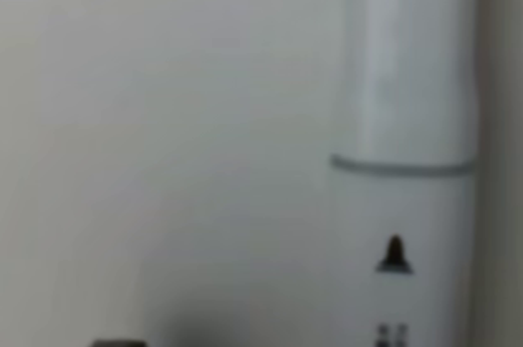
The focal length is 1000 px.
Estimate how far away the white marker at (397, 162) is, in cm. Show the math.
Physical span ≈ 1.6 cm
Edges: (330, 159), (478, 166)
Span in the image = √((478 - 330)² + (166 - 159)²) = 148 px
Distance from the camera = focal length · physical span / span in the image = 1000 · 1.6 / 148 = 10.8 cm
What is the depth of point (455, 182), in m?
0.109
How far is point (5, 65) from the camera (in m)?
0.125
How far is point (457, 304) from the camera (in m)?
0.115
